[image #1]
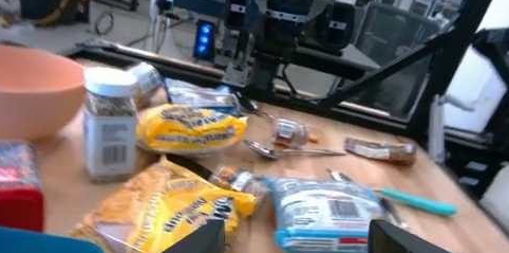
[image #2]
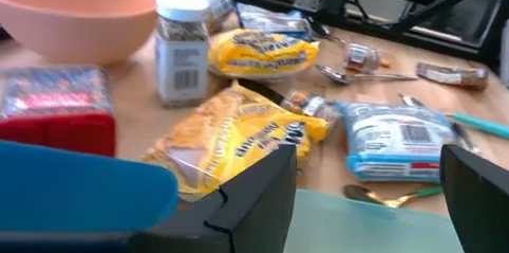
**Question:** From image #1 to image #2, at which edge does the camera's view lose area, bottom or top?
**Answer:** top

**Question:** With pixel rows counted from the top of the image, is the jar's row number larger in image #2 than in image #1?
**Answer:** no

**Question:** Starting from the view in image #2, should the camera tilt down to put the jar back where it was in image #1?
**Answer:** no

